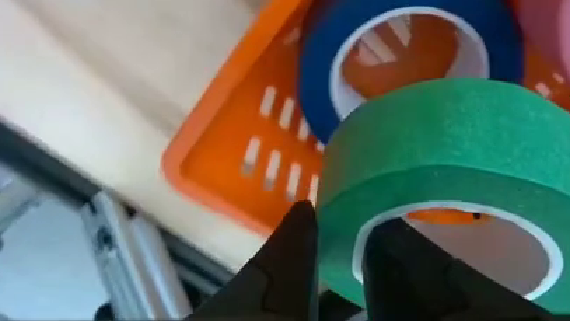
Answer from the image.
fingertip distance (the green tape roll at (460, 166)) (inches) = 1.5
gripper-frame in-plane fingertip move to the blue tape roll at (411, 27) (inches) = right by 0.8 and up by 1.6
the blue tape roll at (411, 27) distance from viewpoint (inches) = 5.4
